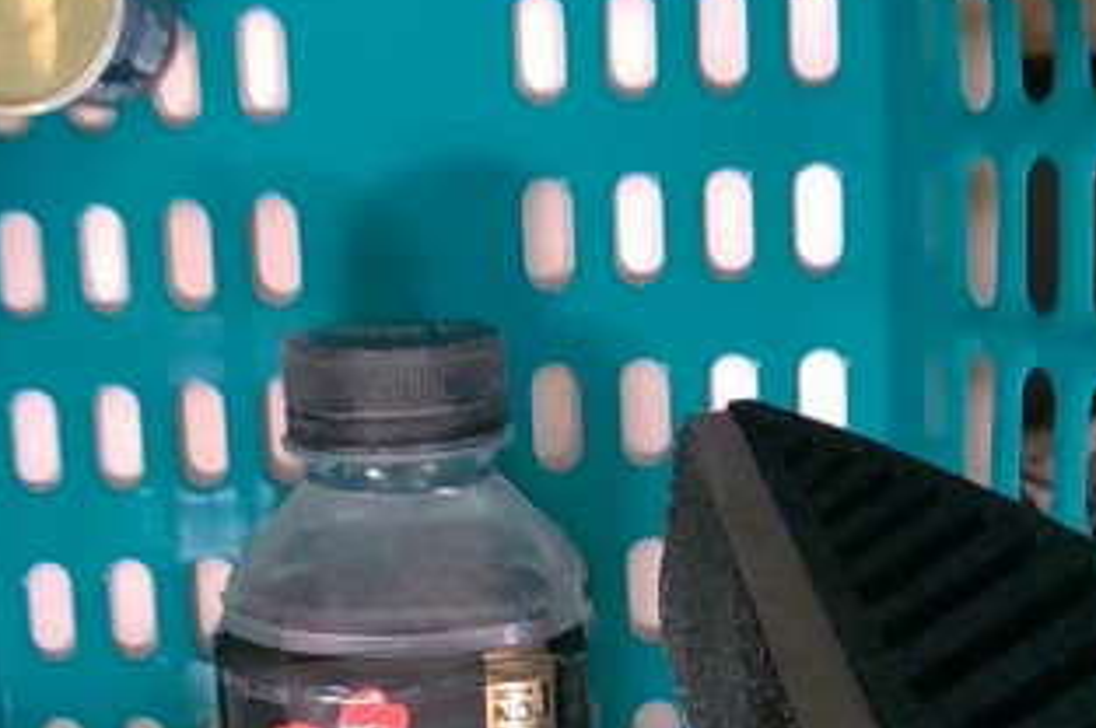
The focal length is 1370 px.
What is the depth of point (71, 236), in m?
0.283
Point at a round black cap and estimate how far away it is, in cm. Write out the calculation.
Pixel: (376, 383)
Opposite edges: (288, 392), (505, 384)
Apparent size = √((505 − 288)² + (392 − 384)²) = 217 px
True size ≈ 3.7 cm
Depth = focal length × true size / apparent size = 1370 × 3.7 / 217 = 23.4 cm
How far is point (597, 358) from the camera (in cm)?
27.8
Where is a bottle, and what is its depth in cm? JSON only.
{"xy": [407, 610], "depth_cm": 22.0}
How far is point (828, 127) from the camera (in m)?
0.270
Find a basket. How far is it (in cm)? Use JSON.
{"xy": [772, 148], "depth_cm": 27.1}
